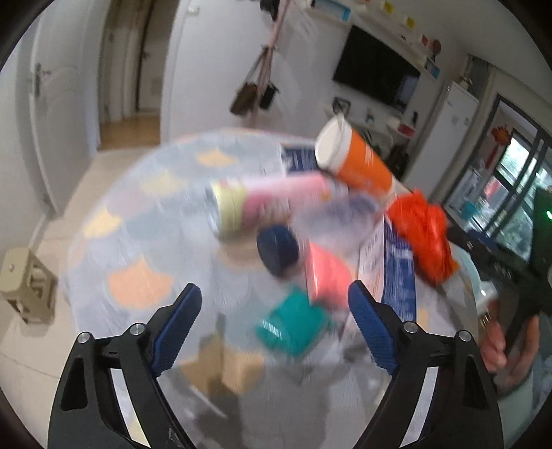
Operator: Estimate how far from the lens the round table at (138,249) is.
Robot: Approx. 17.0 cm
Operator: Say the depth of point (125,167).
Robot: Approx. 143.4 cm
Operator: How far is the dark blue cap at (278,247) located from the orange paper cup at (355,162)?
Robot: Approx. 14.6 cm
